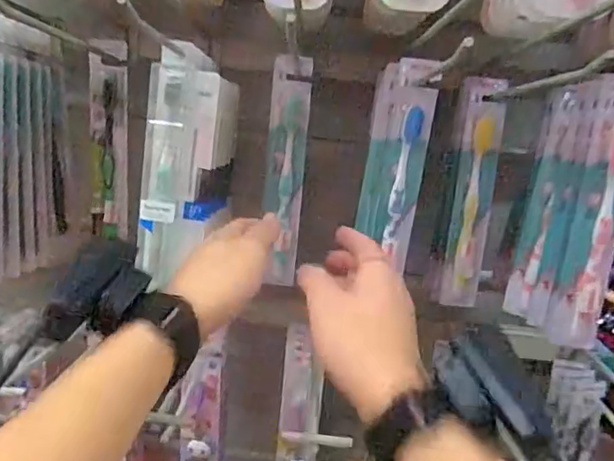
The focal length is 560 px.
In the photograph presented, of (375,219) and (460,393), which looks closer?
(460,393)

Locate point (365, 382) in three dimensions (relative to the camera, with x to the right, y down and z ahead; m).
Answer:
(0.032, 0.085, 0.314)

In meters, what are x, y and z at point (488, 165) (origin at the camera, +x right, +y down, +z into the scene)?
(0.173, -0.063, 0.541)

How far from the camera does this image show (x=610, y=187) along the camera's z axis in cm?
46.9

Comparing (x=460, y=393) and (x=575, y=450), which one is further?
(x=575, y=450)

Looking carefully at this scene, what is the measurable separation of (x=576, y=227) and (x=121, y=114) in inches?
17.28

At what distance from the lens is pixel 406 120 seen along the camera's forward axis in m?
0.485

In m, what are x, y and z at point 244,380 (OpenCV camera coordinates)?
(-0.081, 0.191, 0.710)

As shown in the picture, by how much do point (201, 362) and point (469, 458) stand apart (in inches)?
13.24

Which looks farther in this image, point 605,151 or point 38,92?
point 38,92

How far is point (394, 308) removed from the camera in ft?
1.155

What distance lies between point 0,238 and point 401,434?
38.3cm

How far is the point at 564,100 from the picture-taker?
0.529 meters

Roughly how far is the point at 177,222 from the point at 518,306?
1.132ft

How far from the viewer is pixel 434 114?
0.489 metres

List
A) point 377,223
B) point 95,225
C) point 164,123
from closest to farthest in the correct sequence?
1. point 164,123
2. point 377,223
3. point 95,225

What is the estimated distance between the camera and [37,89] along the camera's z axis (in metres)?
0.519

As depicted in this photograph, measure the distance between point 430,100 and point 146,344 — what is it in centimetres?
31.5

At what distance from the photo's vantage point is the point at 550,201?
1.762 feet

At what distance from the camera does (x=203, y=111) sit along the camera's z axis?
46.6 cm

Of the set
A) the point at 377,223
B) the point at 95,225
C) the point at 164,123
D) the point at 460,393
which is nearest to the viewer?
the point at 460,393

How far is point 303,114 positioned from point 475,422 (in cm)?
33.3

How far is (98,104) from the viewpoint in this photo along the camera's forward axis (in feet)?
1.785
